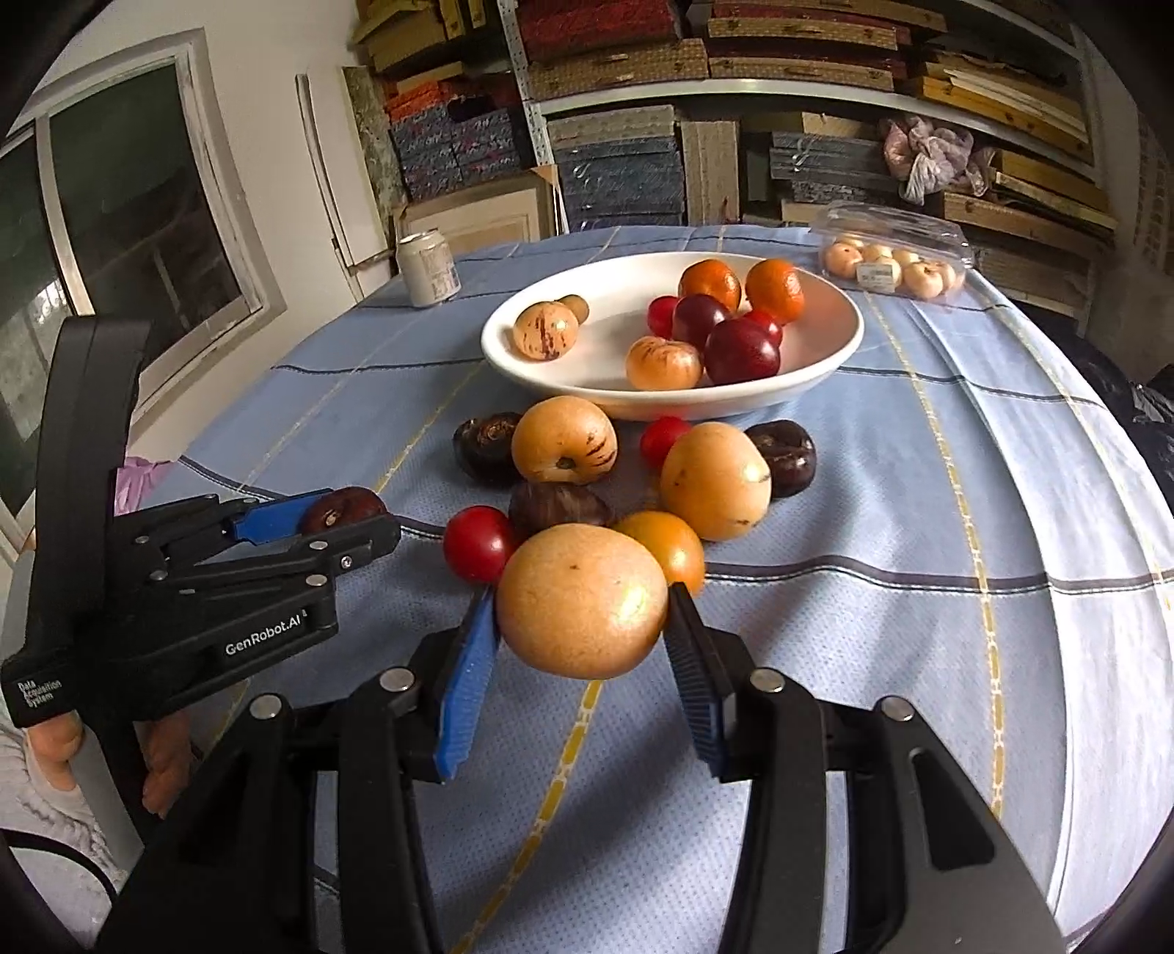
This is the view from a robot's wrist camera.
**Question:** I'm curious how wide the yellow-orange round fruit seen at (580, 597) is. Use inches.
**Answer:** about 1.7 in

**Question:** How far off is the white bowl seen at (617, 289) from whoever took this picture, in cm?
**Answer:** about 36.9 cm

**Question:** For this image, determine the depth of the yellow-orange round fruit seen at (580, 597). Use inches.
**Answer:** about 4.1 in

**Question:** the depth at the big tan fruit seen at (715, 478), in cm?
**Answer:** about 15.8 cm

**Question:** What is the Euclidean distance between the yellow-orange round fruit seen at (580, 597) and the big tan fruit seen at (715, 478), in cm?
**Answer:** about 7.9 cm

